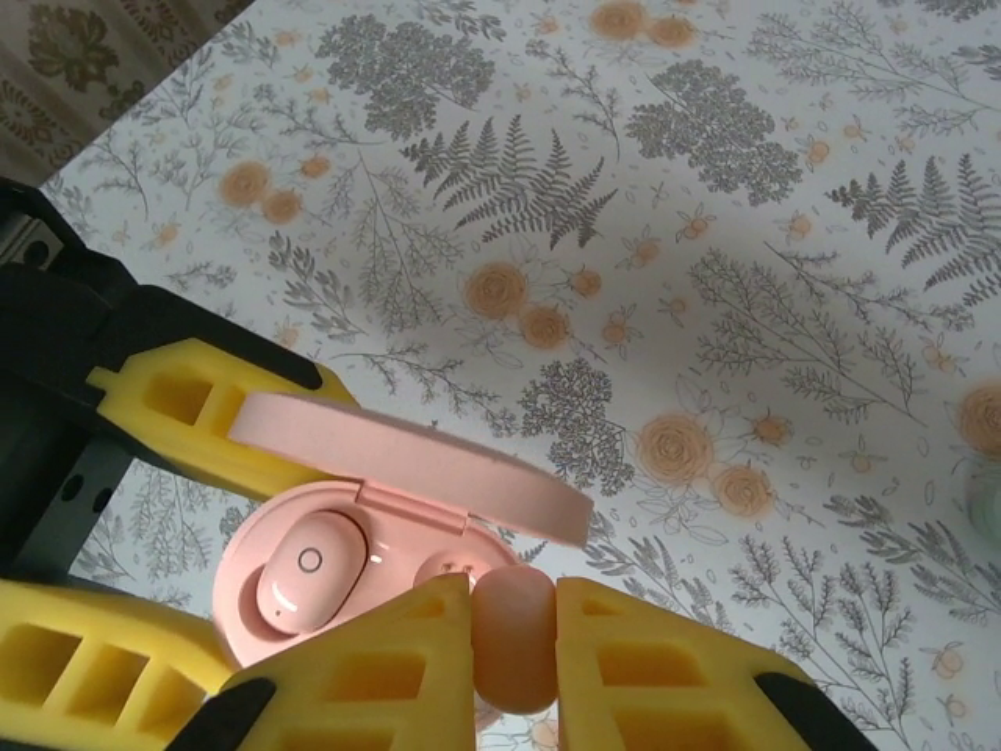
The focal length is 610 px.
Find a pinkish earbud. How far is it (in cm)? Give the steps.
Position in the image: (513, 665)
Edges: (513, 567), (516, 712)
Size in pixels = sqrt((516 - 513)^2 + (712 - 567)^2) = 145 px
True size: about 1.9 cm
Depth = focal length * true size / size in pixels = 610 * 1.9 / 145 = 8.0 cm
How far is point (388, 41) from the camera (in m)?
0.48
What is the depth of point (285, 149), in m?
0.46
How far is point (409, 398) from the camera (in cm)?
37.6
